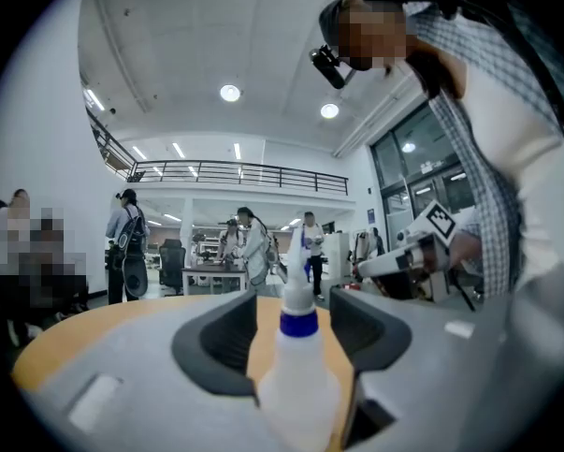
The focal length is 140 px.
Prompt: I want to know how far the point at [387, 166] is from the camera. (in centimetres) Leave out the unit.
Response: 249.6

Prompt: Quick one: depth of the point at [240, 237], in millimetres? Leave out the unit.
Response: 2017

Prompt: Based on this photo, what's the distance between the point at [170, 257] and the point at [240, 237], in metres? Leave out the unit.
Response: 1.044

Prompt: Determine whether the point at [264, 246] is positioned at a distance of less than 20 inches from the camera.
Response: no

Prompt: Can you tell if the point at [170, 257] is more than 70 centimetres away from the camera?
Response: yes

